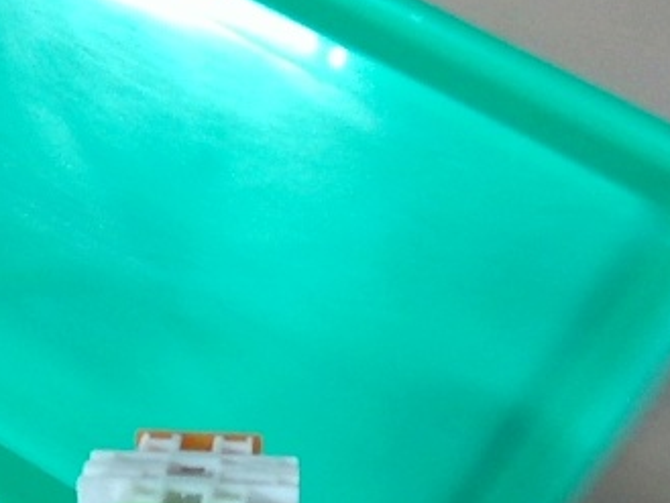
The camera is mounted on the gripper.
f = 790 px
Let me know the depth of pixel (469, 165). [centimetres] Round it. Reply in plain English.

In this image, the depth of pixel (469, 165) is roughly 28 cm.

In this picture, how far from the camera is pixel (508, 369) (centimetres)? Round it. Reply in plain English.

Pixel (508, 369) sits 29 cm from the camera.

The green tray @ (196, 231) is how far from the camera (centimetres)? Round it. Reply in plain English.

The green tray @ (196, 231) lies at roughly 30 cm from the camera.

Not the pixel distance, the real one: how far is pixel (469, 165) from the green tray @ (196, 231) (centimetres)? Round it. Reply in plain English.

Going straight from pixel (469, 165) to the green tray @ (196, 231) covers 10 cm.

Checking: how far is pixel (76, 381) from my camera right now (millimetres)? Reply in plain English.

Pixel (76, 381) sits 317 mm from the camera.

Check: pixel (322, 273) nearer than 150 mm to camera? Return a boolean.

false

